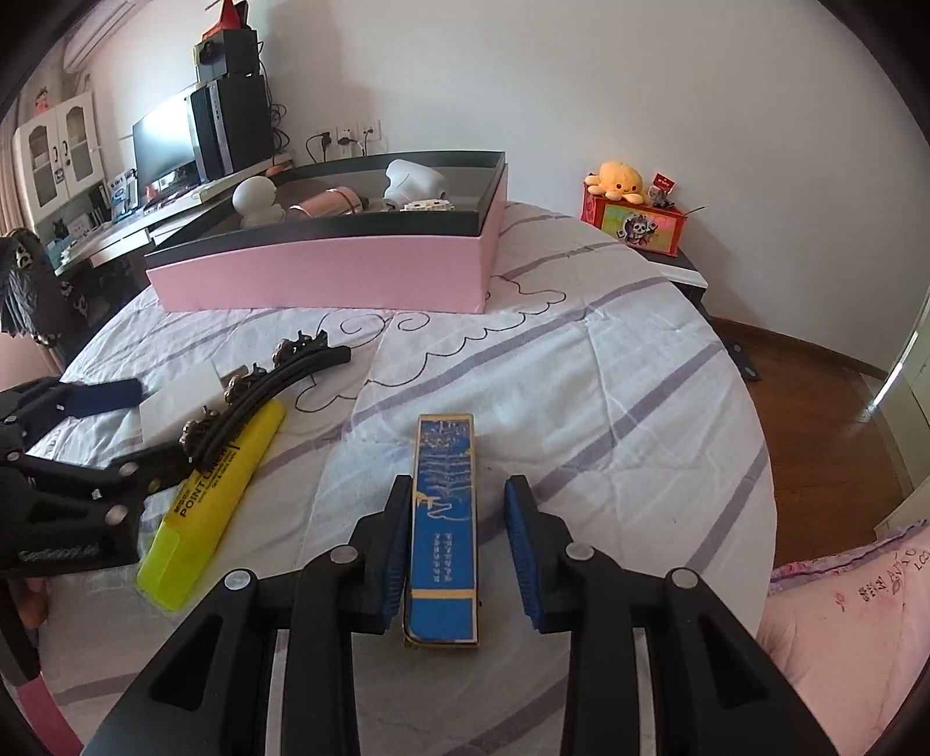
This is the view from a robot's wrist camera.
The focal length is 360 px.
Is the blue box at (443,518) narrow enough to go between the gripper's fingers at their full opening of 0.0073 metres? (yes/no)
Answer: no
For a robot that picked up the blue box at (443,518), which way would it carry it to reach the black hair clip, left or right in the frame?
Answer: left
To reach the black hair clip, which vertical direction in the picture must the blue box at (443,518) travel?
Answer: up
